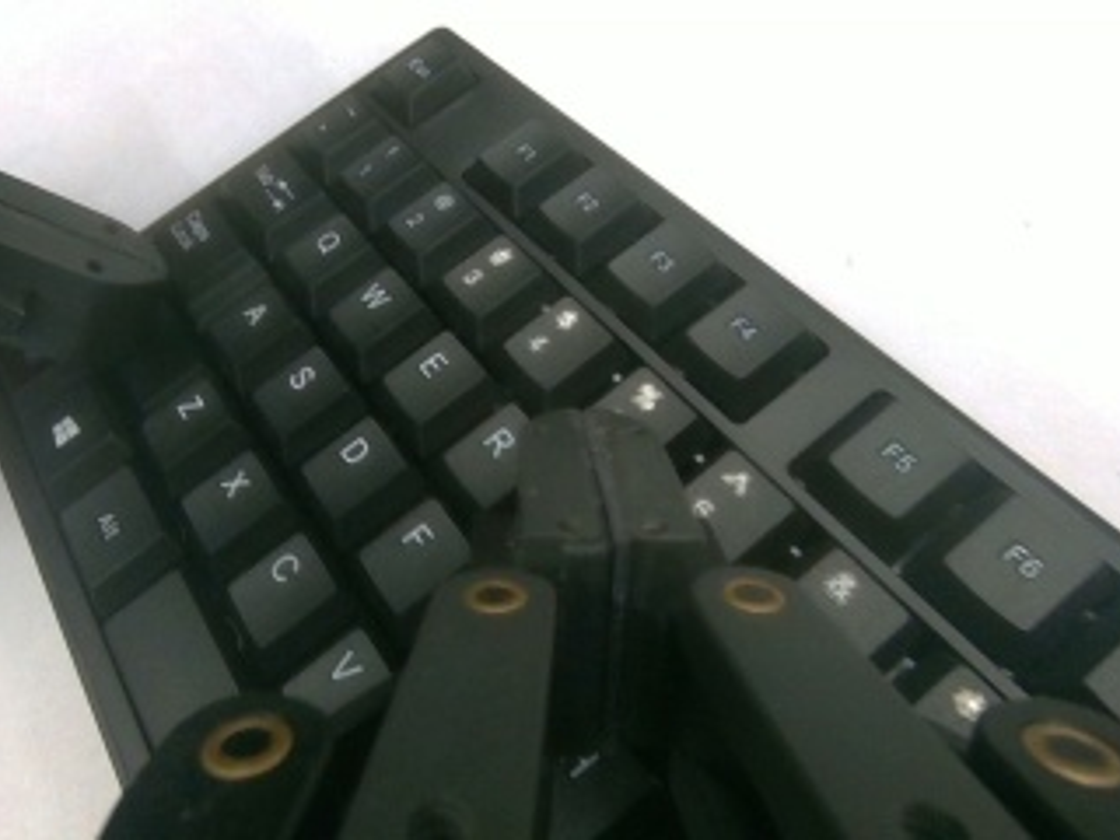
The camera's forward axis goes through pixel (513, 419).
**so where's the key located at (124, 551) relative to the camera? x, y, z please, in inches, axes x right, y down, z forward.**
-2.5, 0.8, 4.9

